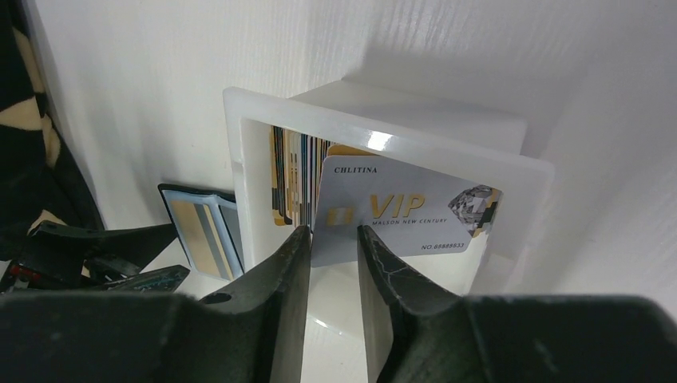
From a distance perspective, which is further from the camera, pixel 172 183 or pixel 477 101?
pixel 172 183

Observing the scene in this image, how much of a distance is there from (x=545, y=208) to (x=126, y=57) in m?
0.327

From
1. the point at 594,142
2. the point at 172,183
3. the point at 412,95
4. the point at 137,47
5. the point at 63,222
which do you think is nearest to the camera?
the point at 594,142

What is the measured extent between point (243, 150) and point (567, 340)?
0.136 metres

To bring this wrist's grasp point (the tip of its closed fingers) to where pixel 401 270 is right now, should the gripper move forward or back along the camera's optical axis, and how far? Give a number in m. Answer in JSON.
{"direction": "back", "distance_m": 0.055}

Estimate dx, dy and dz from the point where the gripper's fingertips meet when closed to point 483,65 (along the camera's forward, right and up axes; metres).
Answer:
(0.006, 0.068, 0.074)

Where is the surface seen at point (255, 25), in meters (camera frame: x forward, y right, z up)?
(0.209, -0.049, 0.102)

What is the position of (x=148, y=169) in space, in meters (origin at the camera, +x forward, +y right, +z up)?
(0.353, -0.194, 0.024)

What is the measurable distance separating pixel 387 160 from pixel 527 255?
11.2 cm

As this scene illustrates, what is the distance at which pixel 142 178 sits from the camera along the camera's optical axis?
1.204 feet

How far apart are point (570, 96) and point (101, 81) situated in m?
0.374

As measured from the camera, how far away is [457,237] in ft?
0.521

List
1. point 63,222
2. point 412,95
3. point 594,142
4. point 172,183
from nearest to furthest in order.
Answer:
point 594,142 → point 412,95 → point 172,183 → point 63,222

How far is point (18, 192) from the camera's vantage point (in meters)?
0.396

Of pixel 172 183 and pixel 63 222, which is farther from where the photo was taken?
pixel 63 222

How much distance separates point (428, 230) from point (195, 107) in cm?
21.0

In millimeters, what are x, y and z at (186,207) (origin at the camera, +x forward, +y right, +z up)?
(321, -140, -14)

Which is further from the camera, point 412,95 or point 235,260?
point 235,260

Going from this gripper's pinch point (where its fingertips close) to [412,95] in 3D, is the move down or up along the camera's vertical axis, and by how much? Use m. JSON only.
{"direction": "up", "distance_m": 0.067}

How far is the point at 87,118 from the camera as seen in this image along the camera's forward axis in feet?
1.215

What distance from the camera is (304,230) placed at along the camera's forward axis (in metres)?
0.134

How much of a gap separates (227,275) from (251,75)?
0.658 feet

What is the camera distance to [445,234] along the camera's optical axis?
0.157 meters

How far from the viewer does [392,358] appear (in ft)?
0.198

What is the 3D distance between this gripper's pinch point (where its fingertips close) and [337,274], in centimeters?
13.2

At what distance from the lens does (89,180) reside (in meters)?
0.442

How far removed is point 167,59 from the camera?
0.863ft
